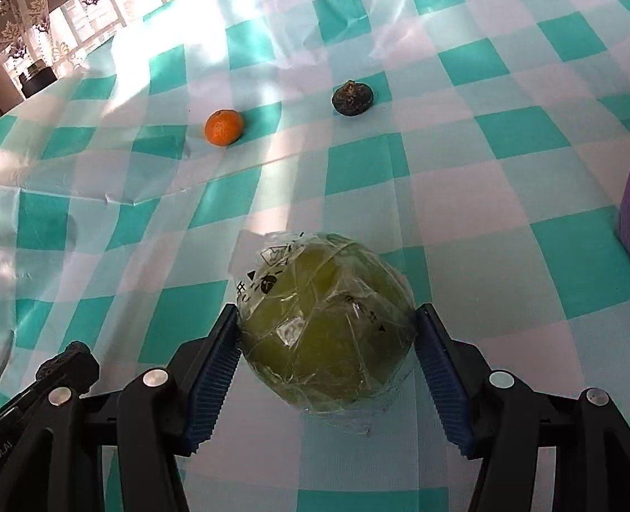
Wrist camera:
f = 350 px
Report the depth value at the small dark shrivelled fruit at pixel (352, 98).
approx. 265 mm

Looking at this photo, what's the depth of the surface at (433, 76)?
approx. 271 mm

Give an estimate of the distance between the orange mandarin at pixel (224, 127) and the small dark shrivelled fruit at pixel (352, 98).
approx. 129 mm

